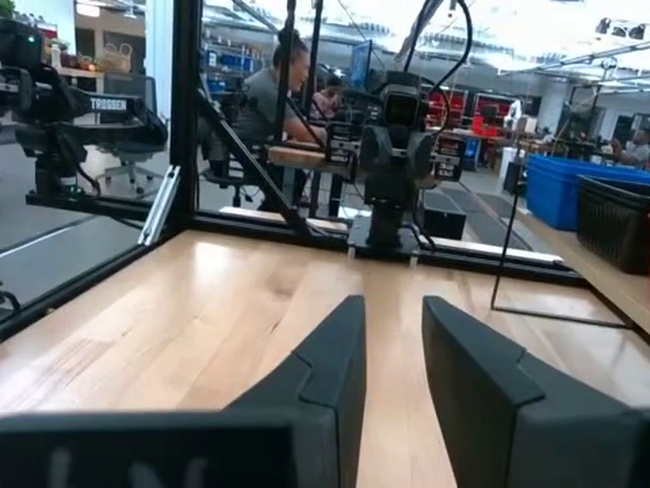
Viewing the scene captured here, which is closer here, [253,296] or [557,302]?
[253,296]

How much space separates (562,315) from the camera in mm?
653

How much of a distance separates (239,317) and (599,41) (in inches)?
223.66

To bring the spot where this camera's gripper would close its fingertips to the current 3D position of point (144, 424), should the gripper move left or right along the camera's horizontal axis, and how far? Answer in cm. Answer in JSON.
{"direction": "left", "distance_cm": 3.3}

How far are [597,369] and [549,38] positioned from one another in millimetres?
5267

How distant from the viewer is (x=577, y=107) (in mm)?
4462

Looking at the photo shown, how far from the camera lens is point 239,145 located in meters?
0.81

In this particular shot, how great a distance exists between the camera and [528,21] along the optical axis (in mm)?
4608

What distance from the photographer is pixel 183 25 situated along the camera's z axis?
0.76 metres

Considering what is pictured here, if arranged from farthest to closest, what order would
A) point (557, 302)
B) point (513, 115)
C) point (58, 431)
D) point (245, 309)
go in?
1. point (513, 115)
2. point (557, 302)
3. point (245, 309)
4. point (58, 431)

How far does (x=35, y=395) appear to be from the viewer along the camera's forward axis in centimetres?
36.3

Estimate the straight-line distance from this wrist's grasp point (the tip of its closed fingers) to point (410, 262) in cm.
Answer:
70.7

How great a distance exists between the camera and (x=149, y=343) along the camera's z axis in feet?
1.48

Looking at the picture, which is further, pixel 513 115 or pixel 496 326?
pixel 513 115

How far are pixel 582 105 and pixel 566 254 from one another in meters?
5.01

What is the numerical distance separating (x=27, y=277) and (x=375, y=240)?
51.6 centimetres

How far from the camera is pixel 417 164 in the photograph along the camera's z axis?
1.909 ft

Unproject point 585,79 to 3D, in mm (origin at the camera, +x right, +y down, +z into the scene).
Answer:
(2961, -1871, 4737)

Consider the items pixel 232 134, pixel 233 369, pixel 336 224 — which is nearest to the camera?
pixel 233 369

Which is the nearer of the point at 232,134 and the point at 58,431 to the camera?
the point at 58,431

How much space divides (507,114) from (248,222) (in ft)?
14.70

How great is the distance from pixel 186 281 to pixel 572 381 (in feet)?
1.94

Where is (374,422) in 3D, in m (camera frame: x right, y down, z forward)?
(0.043, 0.153, 0.373)

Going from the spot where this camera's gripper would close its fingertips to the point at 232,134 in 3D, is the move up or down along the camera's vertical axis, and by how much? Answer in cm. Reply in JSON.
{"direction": "up", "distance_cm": 21.7}

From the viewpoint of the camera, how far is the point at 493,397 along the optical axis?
0.212 ft

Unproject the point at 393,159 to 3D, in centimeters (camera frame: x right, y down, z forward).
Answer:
(9.5, -11.6, 59.8)

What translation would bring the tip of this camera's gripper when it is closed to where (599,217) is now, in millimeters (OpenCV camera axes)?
(242, -44, 289)
